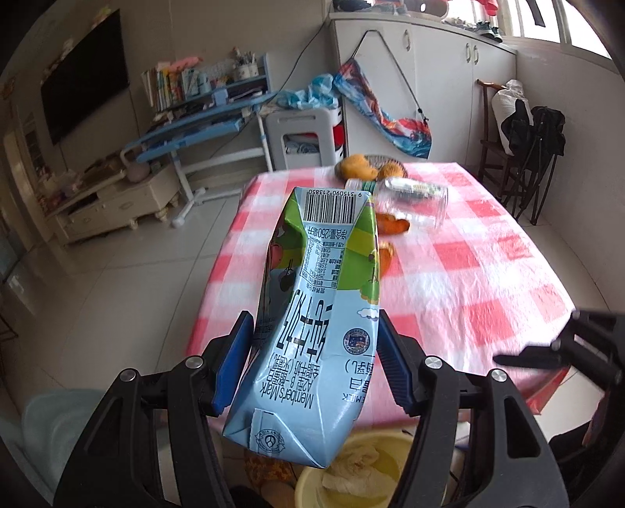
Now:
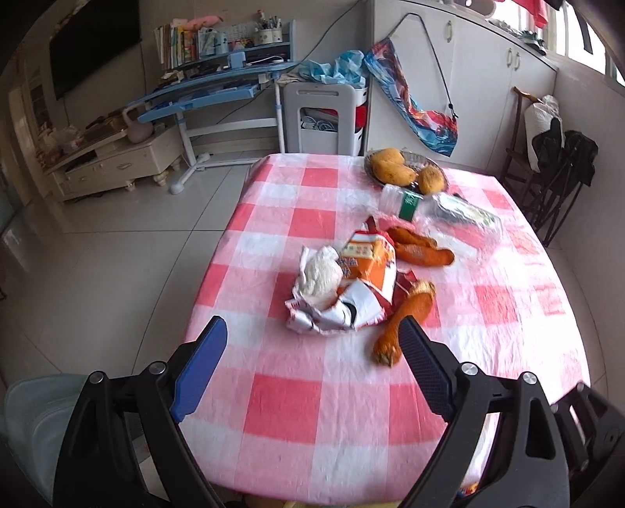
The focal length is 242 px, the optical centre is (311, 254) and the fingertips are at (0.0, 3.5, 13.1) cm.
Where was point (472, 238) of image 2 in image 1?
[429, 209]
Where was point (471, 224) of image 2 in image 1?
[421, 196]
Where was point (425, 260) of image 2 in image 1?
[384, 230]
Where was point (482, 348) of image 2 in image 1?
[445, 288]
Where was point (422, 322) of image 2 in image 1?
[385, 272]
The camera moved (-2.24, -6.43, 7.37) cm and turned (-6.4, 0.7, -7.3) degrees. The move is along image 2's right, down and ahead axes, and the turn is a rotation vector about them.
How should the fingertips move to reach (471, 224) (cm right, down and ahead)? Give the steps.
In image 1: (421, 196)
Lens distortion: too large to triangulate
Depth ≈ 23.2 cm
Right of the camera ≈ 18.4 cm
Down from the camera ≈ -3.5 cm
From the fingertips = (right, down, depth) - fingertips = (18.4, -3.5, 23.2) - (0.0, 3.5, 13.1) = (18.4, -7.0, 10.1) cm
Between the fingers? no
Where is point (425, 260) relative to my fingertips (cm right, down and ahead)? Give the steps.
In image 1: (384, 230)
Lens distortion: small
Without the rotation = (384, 230) rotated by (6.4, -0.7, 7.3) degrees = (386, 212)
Shift in y = 212 - 260 = -48 px
Pixels from centre = 212 - 254 = -42 px
Depth = (focal length * move down - pixels from centre * move ahead) / shift = (242 * (-6.43) - (-42) * 7.37) / (-48) = (-1556.06 - (-309.54)) / (-48) = -1246.52 / (-48) = 26.0 cm
Right of the camera ≈ 13.3 cm
Down from the camera ≈ 0.8 cm
From the fingertips = (right, down, depth) - fingertips = (13.3, 0.8, 26.0) - (0.0, 3.5, 13.1) = (13.3, -2.7, 12.9) cm
Between the fingers? no
